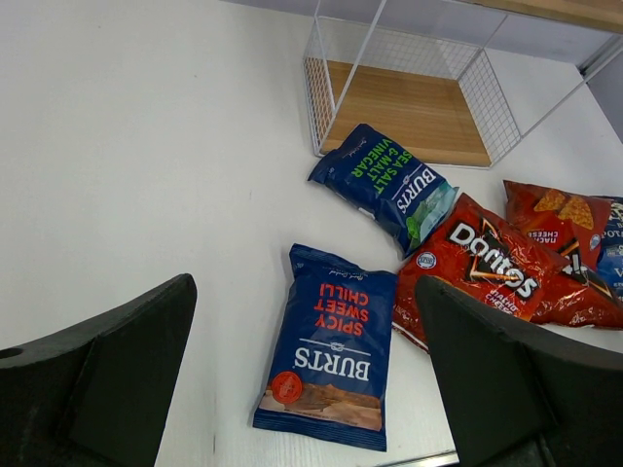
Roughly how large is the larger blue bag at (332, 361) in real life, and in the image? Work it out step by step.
Real size: about 18.2 cm
Opposite edges: (318, 438), (352, 264)
Size in pixels = sqrt((352 - 318)^2 + (438 - 264)^2) = 177 px
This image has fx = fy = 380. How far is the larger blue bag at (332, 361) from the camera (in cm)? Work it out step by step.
Distance = focal length * real size / size in pixels = 380 * 18.2 / 177 = 39.1 cm
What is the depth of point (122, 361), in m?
0.09
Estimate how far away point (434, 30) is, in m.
0.76
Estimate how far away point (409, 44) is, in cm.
71.7
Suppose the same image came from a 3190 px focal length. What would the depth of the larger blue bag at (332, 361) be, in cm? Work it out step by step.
Distance = focal length * real size / size in pixels = 3190 * 18.2 / 177 = 328.0 cm
